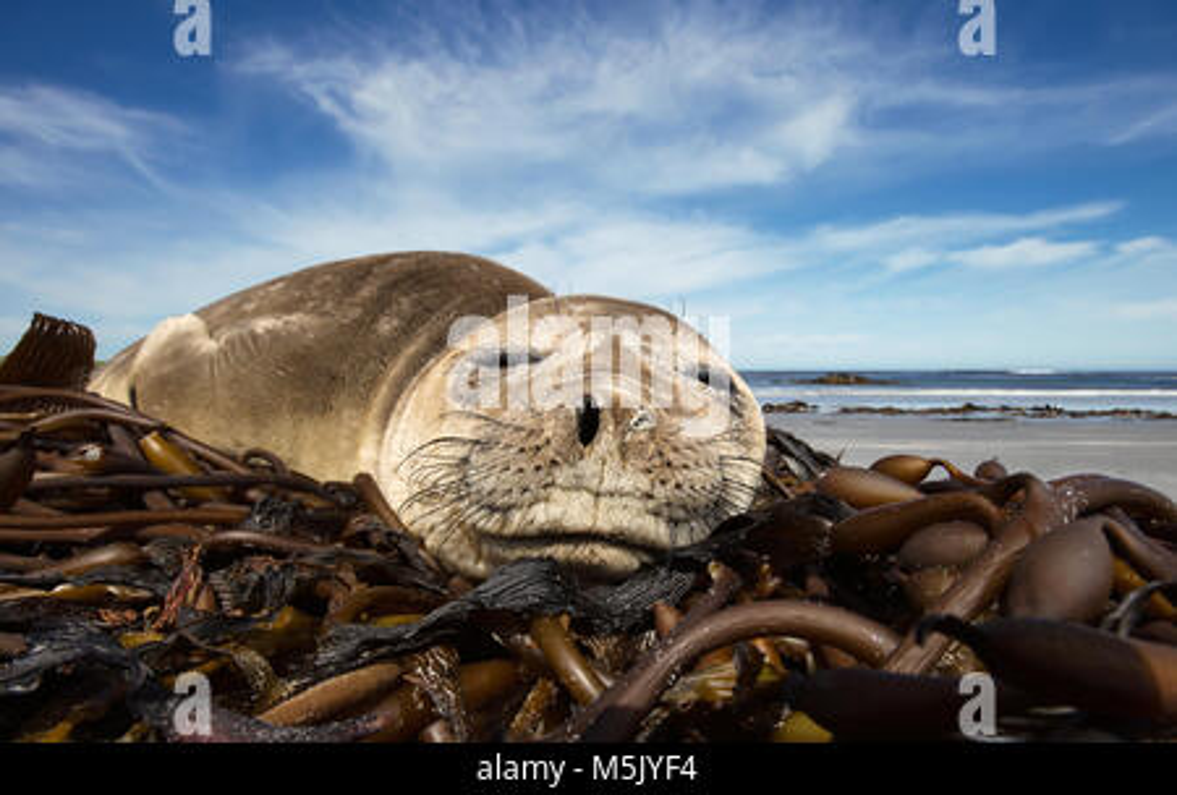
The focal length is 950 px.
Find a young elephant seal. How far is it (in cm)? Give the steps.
Position in the image: (469, 406)
Edges: (119, 354), (762, 458)
Apparent span = sqrt((762 - 119)^2 + (458 - 354)^2) = 651 px
True span ≈ 55.0 cm
Distance = focal length * true span / apparent span = 950 * 55.0 / 651 = 80.3 cm
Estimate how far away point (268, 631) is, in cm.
56.5
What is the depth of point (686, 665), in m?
0.450
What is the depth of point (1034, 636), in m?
0.399
